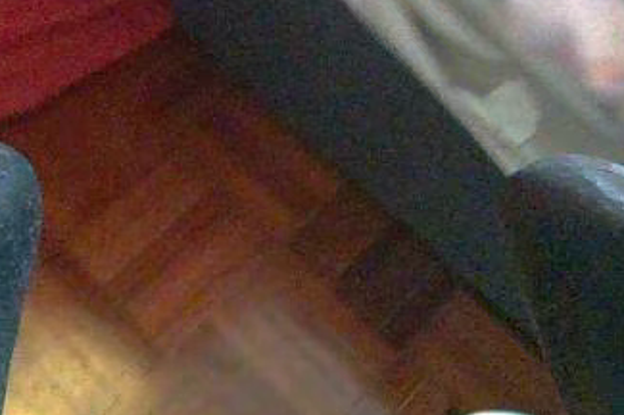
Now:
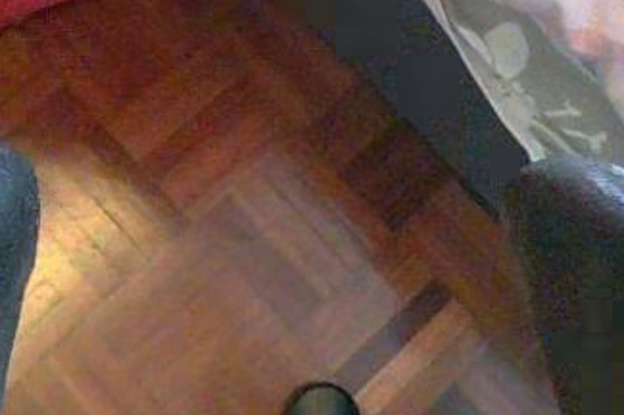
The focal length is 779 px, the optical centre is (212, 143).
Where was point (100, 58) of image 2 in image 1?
[61, 174]
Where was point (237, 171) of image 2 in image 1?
[215, 293]
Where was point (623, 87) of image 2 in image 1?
out of view
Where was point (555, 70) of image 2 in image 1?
[568, 130]
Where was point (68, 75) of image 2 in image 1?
hidden
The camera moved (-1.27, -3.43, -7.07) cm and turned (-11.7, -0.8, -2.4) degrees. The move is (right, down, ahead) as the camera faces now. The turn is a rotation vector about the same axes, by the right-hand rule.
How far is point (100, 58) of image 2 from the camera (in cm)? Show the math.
In image 1: (61, 174)
Lens distortion: small
Without the rotation = (61, 174) rotated by (11.7, 0.8, 2.4) degrees = (72, 8)
Disparity in y = 8 − 58 = -50 px
Pixels from centre = 8 − 143 = -135 px
Depth = (focal length × move down − pixels from centre × move ahead) / disparity = (779 × (-3.43) − (-135) × (-7.07)) / (-50) = (-2671.97 − 954.45) / (-50) = -3626.42 / (-50) = 72.5 cm
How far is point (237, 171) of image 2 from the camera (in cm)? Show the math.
In image 1: (215, 293)
Lens distortion: small
Without the rotation = (215, 293) rotated by (11.7, 0.8, 2.4) degrees = (223, 132)
Disparity in y = 132 − 171 = -39 px
Pixels from centre = 132 − 143 = -11 px
Depth = (focal length × move down − pixels from centre × move ahead) / disparity = (779 × (-3.43) − (-11) × (-7.07)) / (-39) = (-2671.97 − 77.77) / (-39) = -2749.74 / (-39) = 70.5 cm
